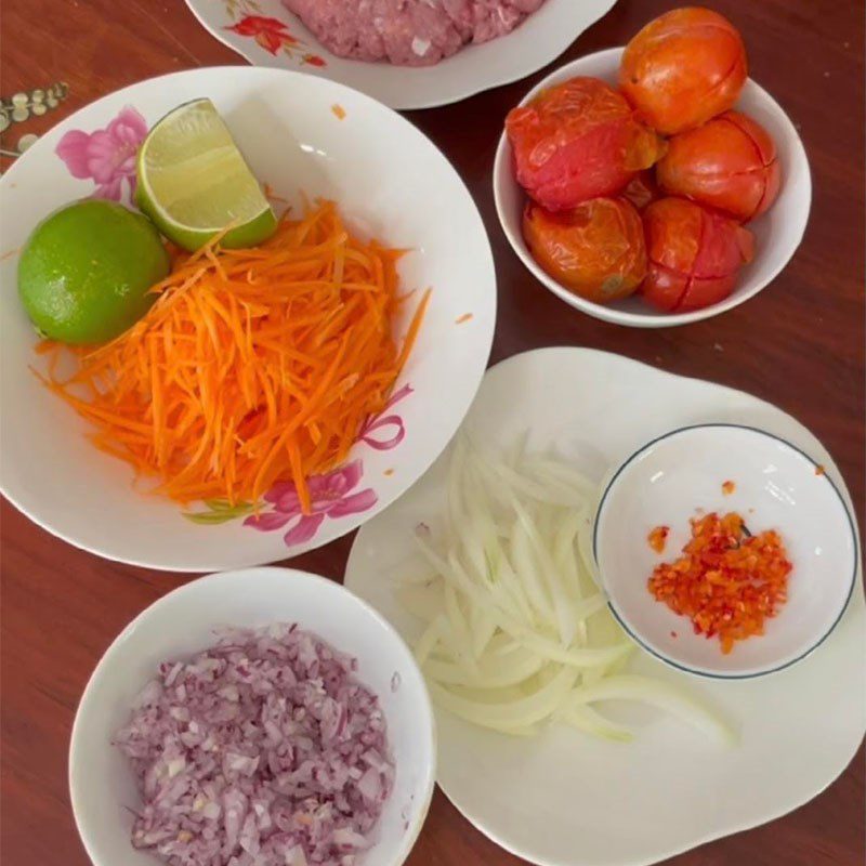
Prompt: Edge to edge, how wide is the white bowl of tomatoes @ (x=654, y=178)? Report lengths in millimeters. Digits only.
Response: 114

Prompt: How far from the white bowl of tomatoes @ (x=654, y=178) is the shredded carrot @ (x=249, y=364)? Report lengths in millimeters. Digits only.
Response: 176

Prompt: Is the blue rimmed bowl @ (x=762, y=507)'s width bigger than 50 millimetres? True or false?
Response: True.

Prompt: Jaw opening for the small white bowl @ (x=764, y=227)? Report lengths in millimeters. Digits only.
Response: 119

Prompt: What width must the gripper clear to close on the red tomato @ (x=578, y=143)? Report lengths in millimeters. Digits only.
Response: 54

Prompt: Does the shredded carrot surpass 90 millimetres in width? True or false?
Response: True.

